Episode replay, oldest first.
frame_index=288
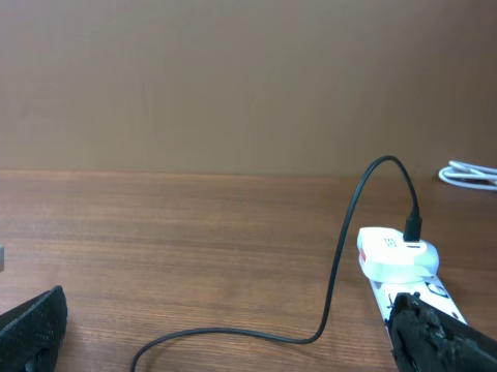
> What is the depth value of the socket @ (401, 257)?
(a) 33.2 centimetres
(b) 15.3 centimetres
a
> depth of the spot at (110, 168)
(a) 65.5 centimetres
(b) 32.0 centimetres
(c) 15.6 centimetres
a
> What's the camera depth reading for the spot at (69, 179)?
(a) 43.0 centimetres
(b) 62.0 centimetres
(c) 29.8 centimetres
b
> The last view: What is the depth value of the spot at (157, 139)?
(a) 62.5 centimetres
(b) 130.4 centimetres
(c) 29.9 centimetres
a
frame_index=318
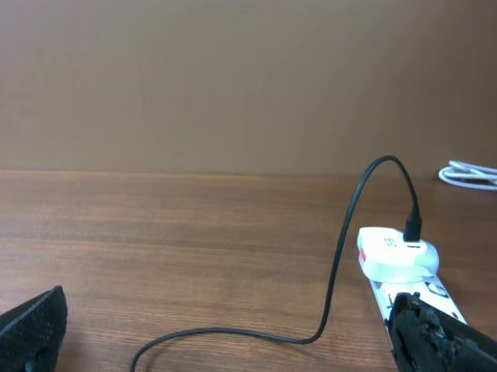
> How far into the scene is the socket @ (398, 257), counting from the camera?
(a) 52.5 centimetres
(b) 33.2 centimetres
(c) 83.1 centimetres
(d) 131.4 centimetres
b
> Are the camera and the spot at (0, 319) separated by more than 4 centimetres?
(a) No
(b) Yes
b
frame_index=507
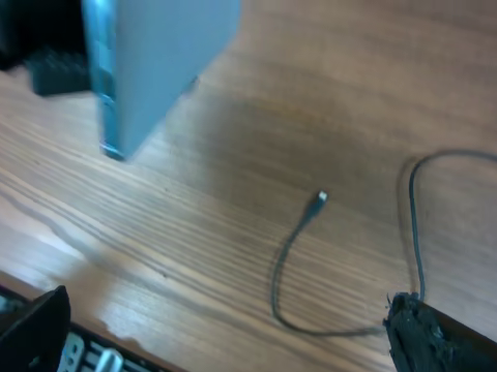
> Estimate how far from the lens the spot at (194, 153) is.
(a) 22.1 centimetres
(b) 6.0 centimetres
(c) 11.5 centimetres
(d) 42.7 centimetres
d
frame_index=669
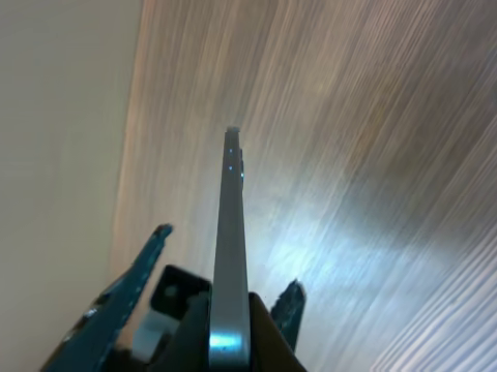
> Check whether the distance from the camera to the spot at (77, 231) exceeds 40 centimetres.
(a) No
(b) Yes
b
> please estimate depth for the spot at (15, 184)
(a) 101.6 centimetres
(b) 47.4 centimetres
b
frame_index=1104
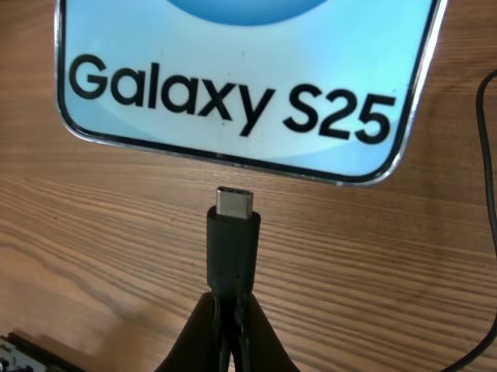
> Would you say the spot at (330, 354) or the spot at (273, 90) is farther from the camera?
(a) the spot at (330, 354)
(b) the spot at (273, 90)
a
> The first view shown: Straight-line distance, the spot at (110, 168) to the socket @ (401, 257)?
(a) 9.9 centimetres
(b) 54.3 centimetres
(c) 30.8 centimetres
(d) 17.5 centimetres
b
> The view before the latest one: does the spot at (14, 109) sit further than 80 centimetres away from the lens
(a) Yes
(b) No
b
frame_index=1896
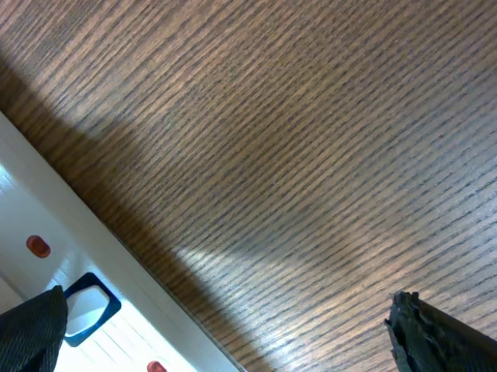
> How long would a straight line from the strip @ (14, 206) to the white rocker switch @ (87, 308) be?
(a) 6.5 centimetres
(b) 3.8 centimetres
b
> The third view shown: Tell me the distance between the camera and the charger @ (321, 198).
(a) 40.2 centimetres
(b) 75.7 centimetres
a
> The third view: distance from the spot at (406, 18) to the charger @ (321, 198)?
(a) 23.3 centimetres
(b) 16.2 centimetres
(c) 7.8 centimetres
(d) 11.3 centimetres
a
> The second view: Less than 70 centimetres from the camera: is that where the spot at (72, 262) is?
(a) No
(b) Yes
b
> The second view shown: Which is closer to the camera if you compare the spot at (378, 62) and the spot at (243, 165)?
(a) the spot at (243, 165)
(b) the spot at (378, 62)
b
